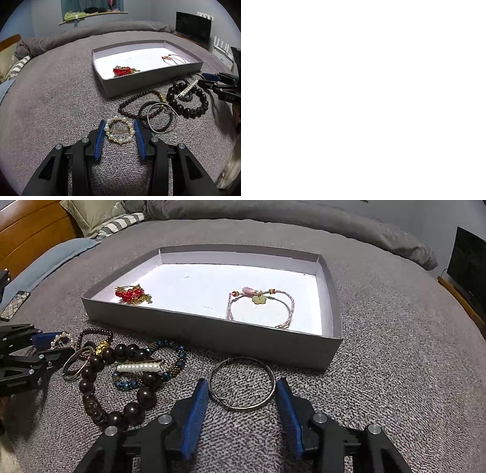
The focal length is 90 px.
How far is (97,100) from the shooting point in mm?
152

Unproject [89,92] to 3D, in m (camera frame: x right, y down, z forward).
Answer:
(-0.058, -0.014, 0.168)

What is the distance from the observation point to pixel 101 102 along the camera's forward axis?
148mm

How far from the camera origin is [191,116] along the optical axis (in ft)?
0.371

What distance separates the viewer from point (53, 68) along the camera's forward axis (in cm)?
26.7

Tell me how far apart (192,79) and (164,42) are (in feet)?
0.745

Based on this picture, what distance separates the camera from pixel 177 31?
3.694 ft

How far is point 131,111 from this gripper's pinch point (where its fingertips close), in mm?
24

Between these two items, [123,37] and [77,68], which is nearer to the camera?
[77,68]

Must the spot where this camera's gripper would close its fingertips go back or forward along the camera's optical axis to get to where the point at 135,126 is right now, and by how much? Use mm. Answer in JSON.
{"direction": "back", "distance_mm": 23}

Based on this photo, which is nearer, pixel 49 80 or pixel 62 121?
pixel 62 121

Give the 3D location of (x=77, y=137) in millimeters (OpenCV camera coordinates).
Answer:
(-57, 51, 107)

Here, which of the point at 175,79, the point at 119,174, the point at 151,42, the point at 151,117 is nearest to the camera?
the point at 119,174

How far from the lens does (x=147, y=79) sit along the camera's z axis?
14.8 centimetres

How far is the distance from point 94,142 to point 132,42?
1.025 feet

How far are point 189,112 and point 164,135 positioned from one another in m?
0.055

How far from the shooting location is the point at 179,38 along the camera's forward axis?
1.928ft

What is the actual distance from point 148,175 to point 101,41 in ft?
1.866

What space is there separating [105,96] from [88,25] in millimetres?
810

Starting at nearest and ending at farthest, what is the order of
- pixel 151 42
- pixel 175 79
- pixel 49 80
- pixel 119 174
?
1. pixel 119 174
2. pixel 175 79
3. pixel 49 80
4. pixel 151 42

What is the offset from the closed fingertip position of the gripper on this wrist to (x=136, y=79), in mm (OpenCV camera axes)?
(25, -65, 9)

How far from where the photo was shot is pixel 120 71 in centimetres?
17.8

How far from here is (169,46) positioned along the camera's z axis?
0.289 m

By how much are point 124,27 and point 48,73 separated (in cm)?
73.6

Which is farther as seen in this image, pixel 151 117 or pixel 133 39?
pixel 133 39

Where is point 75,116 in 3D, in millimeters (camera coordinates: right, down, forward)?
(-70, 26, 131)

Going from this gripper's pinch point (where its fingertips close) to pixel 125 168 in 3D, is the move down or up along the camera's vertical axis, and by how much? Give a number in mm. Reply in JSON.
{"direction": "down", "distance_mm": 40}
